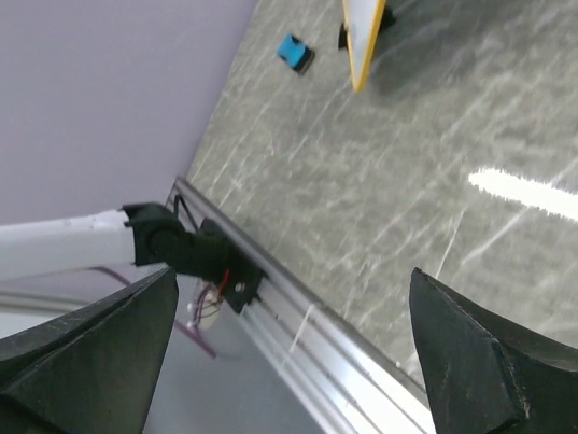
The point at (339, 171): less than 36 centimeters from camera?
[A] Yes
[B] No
B
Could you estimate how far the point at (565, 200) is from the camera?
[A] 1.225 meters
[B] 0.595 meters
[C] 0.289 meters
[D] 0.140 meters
C
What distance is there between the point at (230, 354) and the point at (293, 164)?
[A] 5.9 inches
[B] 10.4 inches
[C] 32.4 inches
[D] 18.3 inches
B
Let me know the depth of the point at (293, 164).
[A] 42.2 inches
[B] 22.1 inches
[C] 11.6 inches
B
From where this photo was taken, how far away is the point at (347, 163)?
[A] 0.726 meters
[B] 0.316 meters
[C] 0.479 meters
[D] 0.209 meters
C
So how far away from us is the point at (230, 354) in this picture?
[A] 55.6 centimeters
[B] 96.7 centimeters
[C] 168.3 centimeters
A
